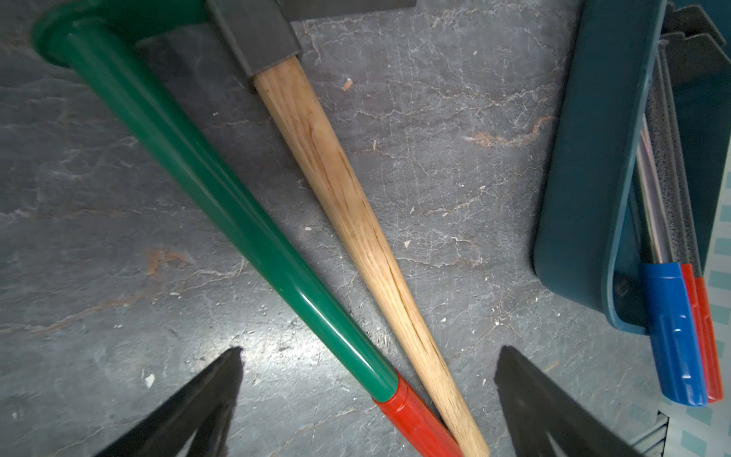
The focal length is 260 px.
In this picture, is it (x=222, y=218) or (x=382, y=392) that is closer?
(x=222, y=218)

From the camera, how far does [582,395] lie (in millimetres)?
349

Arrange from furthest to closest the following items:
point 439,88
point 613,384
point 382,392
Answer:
point 613,384 → point 439,88 → point 382,392

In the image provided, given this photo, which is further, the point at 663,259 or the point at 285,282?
the point at 663,259

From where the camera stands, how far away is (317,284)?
0.467ft

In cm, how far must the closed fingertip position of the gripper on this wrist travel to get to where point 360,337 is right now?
6.4

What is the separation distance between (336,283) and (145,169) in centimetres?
11.8

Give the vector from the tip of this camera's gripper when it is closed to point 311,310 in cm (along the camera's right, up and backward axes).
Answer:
(-3.1, 0.5, -4.5)

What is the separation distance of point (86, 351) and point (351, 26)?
0.710ft

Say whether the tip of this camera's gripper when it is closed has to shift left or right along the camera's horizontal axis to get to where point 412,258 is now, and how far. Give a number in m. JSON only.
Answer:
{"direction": "right", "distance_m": 0.035}

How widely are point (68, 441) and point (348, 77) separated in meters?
0.228

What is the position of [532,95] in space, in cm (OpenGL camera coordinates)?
(16.0, 11.6, -24.8)

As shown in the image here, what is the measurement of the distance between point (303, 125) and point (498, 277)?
0.724 ft

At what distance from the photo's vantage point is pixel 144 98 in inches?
3.97

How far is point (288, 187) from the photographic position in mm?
154

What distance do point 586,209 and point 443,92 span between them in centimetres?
15.4

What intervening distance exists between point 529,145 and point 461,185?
98mm

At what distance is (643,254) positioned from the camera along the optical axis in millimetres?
235

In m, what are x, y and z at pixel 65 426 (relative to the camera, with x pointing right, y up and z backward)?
(-0.141, -0.089, -0.119)

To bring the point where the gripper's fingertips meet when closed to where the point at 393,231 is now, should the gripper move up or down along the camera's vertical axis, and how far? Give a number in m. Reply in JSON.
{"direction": "up", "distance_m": 0.044}

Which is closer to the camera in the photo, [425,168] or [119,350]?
[119,350]

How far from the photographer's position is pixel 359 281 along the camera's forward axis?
0.594ft

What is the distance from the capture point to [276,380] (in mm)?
160

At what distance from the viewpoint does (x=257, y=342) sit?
0.502 ft

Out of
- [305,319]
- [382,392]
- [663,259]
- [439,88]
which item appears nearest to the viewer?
[305,319]

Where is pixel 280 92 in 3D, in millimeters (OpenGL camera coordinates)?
(-42, 58, -122)

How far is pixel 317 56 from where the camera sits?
155mm
